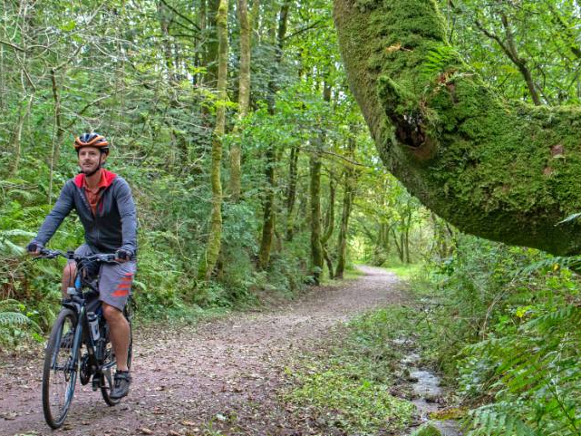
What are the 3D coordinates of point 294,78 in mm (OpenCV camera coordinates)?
(143, -4423, 17816)

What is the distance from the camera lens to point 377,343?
9.99 m

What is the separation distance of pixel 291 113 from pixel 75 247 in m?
5.66

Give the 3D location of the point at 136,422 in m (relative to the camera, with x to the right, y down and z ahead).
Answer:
(-1.29, 1.74, 4.91)

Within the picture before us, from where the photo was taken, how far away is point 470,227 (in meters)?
2.64

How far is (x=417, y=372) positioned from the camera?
8.31 m

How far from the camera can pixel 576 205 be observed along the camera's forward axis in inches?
92.8

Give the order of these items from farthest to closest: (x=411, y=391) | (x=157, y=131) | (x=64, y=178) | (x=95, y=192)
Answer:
1. (x=157, y=131)
2. (x=64, y=178)
3. (x=411, y=391)
4. (x=95, y=192)

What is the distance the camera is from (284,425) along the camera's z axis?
5.26 m

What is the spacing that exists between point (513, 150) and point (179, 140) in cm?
1423

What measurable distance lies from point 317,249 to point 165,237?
10.3 metres

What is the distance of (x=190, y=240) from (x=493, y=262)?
29.4 ft

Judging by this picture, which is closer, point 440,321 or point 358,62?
point 358,62

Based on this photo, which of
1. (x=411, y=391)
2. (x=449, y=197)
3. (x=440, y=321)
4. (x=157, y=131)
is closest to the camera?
(x=449, y=197)

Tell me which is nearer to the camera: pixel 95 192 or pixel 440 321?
pixel 95 192

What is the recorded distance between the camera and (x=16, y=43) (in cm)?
1006

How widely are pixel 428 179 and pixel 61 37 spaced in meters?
9.13

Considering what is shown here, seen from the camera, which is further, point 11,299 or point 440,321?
point 440,321

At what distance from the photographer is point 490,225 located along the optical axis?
257 centimetres

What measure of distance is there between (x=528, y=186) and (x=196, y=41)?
17112mm

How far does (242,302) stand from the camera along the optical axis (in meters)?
15.3

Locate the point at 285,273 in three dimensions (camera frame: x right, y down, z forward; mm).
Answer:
(-126, 1940, 19745)

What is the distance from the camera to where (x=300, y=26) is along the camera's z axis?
2024 cm
